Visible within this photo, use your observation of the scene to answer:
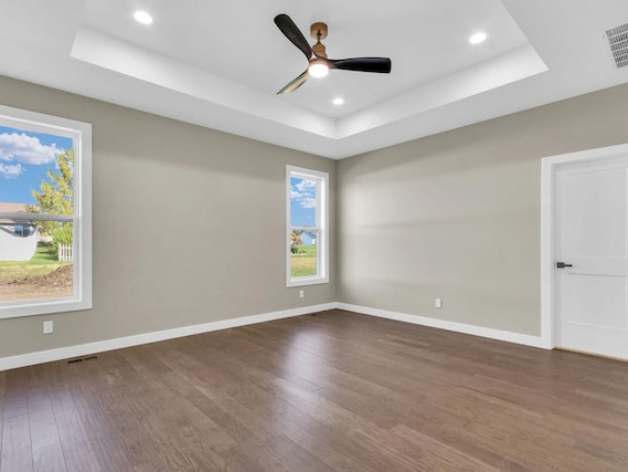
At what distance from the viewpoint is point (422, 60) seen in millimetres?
3599

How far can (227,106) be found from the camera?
157 inches

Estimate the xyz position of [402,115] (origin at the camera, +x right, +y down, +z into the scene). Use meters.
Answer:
(1.14, -1.56, 4.36)

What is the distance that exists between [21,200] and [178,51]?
2.22 meters

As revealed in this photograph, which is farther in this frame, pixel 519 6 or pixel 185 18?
pixel 185 18

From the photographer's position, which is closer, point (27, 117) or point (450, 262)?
point (27, 117)

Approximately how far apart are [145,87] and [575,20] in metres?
3.83

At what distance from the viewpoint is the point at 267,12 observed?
2.83m

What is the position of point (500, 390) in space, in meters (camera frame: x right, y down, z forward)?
(1.55, 1.29, 2.82)

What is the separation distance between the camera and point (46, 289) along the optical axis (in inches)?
138

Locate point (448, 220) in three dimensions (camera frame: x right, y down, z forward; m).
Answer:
(1.92, -0.22, 4.82)

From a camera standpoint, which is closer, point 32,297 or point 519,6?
point 519,6

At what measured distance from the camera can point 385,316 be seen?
5535 mm

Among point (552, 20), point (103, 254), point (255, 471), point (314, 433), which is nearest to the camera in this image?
point (255, 471)

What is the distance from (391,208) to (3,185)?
4918 millimetres

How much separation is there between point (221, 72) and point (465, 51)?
8.62 ft

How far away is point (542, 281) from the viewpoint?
3.95 m

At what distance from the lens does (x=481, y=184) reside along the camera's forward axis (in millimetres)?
4488

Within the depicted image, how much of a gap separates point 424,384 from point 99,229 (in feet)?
12.3

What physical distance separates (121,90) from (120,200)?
4.01 ft

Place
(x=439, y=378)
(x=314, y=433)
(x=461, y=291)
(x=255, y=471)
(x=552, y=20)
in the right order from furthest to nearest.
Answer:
(x=461, y=291) → (x=439, y=378) → (x=552, y=20) → (x=314, y=433) → (x=255, y=471)

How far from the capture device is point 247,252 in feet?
16.6

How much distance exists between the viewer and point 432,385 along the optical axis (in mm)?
2915
